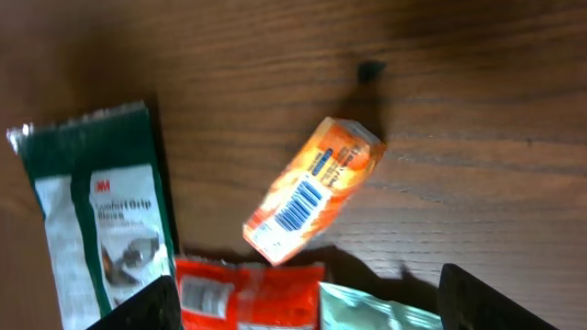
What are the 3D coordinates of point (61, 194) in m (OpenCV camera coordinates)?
(-0.182, 0.023, 0.280)

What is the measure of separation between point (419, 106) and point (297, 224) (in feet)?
0.29

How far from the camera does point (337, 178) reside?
153 mm

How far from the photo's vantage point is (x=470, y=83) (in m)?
0.18

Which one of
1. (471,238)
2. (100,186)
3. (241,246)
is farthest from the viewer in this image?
(100,186)

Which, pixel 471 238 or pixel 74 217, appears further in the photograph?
pixel 74 217

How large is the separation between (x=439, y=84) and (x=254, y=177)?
0.12 meters

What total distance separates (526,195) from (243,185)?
0.16m

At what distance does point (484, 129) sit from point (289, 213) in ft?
0.35

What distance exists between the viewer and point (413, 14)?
183mm

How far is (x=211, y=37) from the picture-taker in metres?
0.23

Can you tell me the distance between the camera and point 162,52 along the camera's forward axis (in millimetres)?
245

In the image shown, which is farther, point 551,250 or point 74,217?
point 74,217

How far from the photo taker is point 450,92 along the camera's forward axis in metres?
0.18

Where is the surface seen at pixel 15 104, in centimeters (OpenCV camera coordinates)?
(-24.0, -5.2, 31.0)

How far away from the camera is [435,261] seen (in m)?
0.19

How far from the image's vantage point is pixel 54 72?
28.8 centimetres

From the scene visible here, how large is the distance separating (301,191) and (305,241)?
0.02 metres

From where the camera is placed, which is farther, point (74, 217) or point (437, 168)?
point (74, 217)

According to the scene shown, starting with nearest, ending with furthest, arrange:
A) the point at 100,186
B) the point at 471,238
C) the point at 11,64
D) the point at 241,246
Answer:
the point at 471,238
the point at 241,246
the point at 100,186
the point at 11,64

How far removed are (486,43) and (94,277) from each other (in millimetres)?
305

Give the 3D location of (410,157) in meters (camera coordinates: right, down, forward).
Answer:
(0.063, -0.004, 0.190)

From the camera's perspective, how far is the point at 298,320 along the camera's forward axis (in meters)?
0.19
